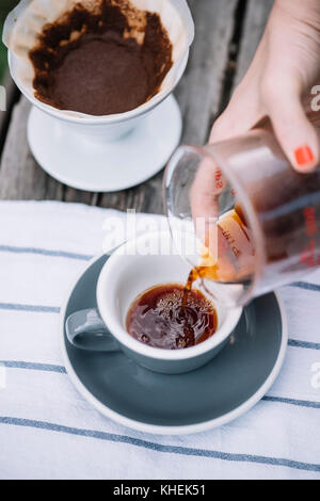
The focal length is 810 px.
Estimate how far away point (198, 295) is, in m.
0.550
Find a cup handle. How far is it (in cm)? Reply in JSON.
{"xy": [90, 332], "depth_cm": 50.0}
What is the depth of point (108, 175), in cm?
61.6
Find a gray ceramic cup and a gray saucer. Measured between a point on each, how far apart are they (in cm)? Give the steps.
Gray ceramic cup: at (120, 299), depth ≈ 52.5 cm
Gray saucer: at (185, 389), depth ≈ 50.6 cm
Difference across the image ≈ 6.9 cm
Depth difference = 52.5 - 50.6 = 1.9 cm
Total distance = sqrt(difference across the image^2 + depth difference^2) = sqrt(6.9^2 + 1.9^2) = 7.2 cm
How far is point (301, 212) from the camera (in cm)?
42.6
